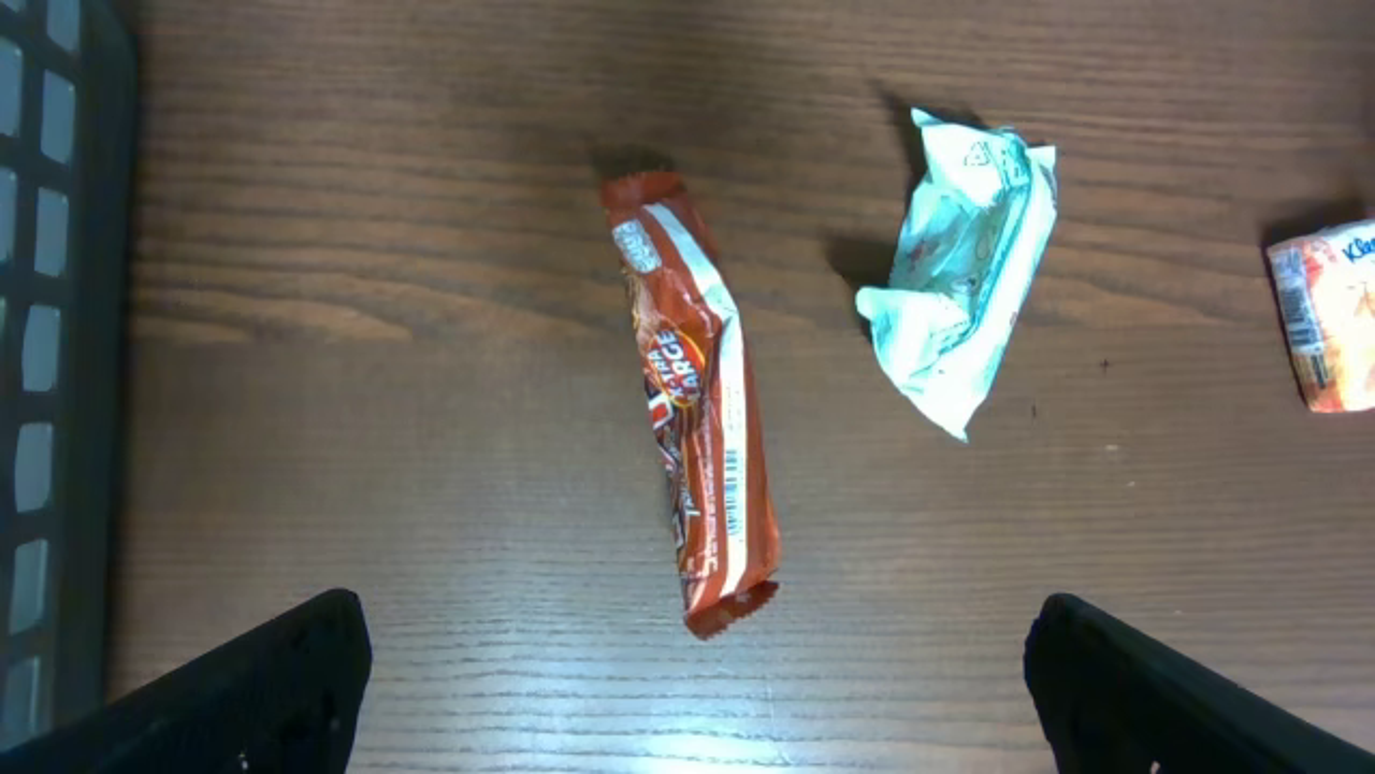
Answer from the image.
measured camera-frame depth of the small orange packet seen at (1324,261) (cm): 29.1
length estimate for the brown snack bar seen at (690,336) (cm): 16.7
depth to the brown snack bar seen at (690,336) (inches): 10.1
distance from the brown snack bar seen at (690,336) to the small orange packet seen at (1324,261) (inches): 10.7
